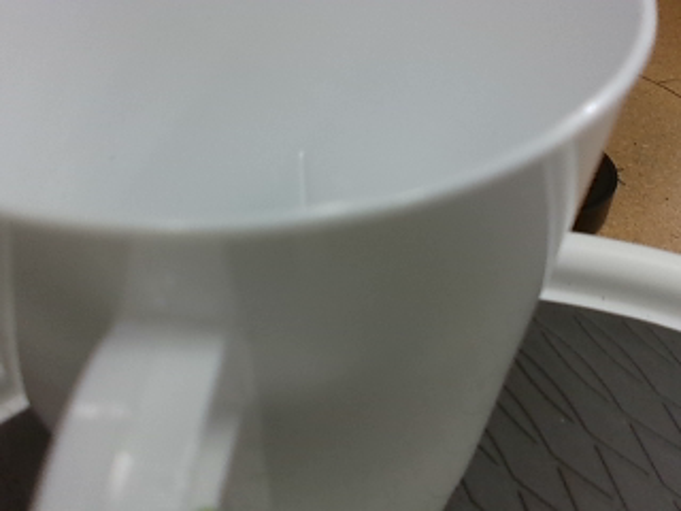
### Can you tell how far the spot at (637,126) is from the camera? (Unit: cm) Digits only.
56.5

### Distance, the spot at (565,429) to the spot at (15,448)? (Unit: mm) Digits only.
108

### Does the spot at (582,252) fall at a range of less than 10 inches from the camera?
yes

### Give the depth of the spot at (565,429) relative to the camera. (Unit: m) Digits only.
0.134

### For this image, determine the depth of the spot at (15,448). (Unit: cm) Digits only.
12.6

